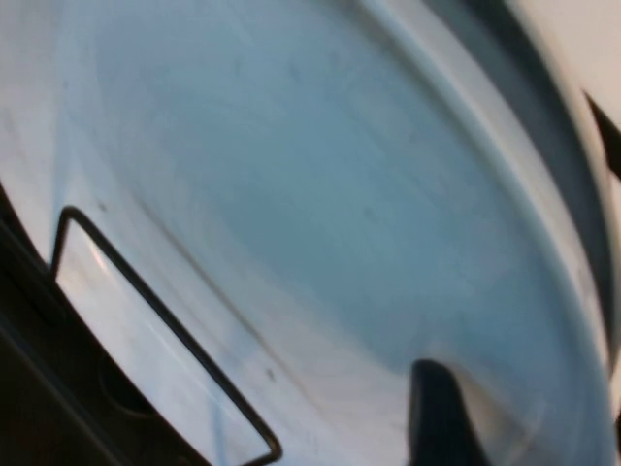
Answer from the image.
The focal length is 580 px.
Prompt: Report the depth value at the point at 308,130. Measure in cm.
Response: 11.7

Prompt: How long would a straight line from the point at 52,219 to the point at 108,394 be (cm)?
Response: 8.1

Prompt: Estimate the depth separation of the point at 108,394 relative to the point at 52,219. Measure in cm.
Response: 3.4

